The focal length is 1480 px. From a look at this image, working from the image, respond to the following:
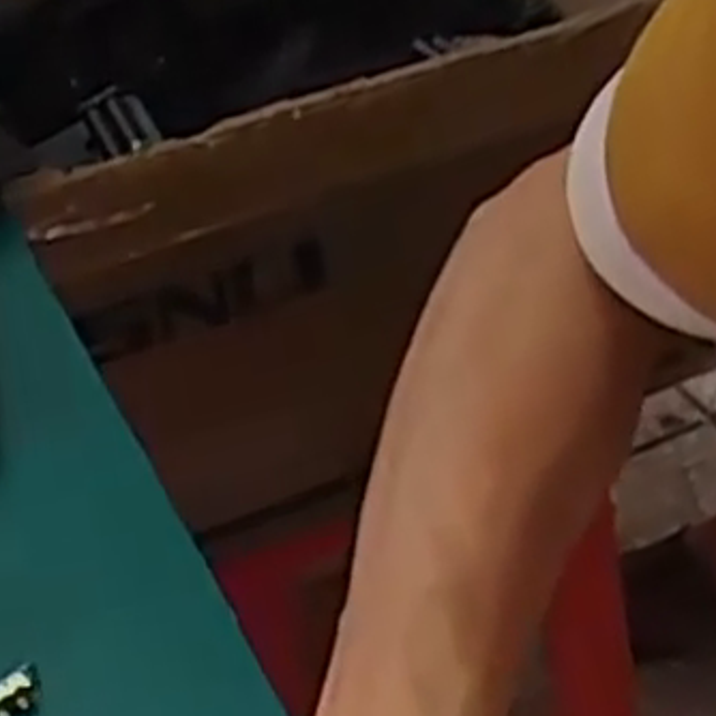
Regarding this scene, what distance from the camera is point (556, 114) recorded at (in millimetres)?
640

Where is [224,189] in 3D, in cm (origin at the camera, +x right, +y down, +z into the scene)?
(-5.4, -6.8, 59.1)

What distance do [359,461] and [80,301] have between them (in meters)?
0.18

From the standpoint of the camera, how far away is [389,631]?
0.921 feet

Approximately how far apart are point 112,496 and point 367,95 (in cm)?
26.0

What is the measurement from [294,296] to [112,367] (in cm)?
8.5

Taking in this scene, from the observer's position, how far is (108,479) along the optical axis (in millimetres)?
398

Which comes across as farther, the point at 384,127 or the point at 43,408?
the point at 384,127

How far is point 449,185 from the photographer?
0.64 metres

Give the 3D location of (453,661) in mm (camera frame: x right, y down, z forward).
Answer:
(17, 54, 269)

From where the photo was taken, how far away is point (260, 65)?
35.57 inches

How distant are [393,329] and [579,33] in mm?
157

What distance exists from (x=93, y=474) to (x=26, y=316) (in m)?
0.07

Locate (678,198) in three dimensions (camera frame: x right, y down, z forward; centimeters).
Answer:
(6.7, -3.3, 31.1)

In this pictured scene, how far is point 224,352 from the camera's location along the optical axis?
646mm

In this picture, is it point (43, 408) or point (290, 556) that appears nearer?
point (43, 408)

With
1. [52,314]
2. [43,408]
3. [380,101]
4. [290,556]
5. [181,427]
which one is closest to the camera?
[43,408]

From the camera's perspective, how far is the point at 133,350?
2.044ft

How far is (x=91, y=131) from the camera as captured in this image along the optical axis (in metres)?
0.80

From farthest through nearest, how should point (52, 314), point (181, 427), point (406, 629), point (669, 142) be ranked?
point (181, 427) > point (52, 314) > point (669, 142) > point (406, 629)

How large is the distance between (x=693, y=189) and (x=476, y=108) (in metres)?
0.32

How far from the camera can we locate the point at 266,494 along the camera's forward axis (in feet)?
2.34

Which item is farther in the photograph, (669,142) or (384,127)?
(384,127)
